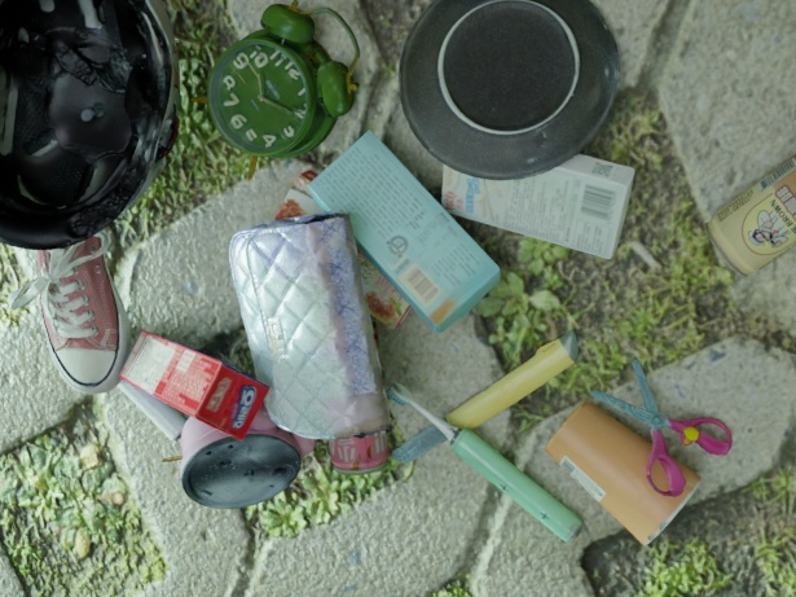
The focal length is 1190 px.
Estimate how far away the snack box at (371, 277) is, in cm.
109.6
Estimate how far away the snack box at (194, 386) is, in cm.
111.1
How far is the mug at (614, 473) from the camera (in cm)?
104.6
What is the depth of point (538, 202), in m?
0.986
